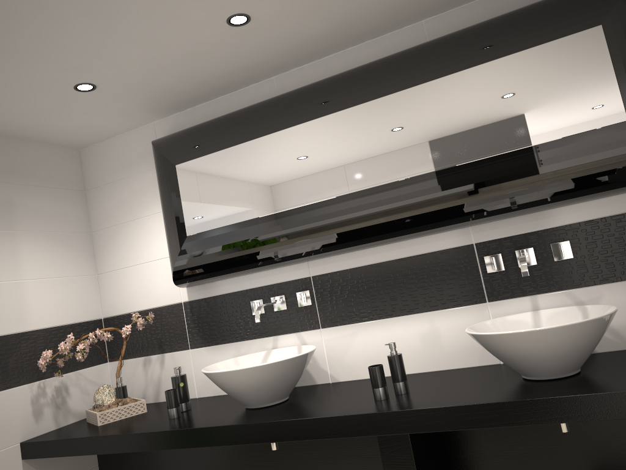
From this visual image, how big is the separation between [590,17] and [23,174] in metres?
3.03

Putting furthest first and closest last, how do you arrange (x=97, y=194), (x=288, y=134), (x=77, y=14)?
(x=97, y=194) → (x=288, y=134) → (x=77, y=14)

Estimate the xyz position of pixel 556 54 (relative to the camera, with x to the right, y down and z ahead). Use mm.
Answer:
(977, -655, 2178)

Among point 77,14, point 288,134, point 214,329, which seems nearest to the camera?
point 77,14

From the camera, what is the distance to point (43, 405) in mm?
2960

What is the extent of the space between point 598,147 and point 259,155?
1.51 metres

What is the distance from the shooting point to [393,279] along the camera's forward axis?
106 inches

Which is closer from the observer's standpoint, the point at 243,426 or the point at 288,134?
the point at 243,426

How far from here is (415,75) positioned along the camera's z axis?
242 cm

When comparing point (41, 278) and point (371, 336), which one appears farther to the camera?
point (41, 278)

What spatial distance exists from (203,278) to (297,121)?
3.37 ft

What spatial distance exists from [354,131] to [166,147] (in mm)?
1117

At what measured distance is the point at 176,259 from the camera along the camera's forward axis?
2.94 meters

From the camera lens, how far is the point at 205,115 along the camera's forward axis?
320 cm

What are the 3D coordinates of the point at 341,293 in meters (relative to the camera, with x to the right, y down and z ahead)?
(0.15, 0.39, 2.80)

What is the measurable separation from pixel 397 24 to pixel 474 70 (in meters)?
0.55

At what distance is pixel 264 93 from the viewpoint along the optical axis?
3.04m

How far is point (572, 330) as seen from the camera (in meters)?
1.86

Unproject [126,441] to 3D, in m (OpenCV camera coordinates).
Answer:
(-0.86, 1.04, 2.51)

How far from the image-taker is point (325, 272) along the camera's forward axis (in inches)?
112

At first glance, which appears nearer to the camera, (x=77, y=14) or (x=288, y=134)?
(x=77, y=14)

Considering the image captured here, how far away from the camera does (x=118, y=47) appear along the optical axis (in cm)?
238

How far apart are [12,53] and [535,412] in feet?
8.01
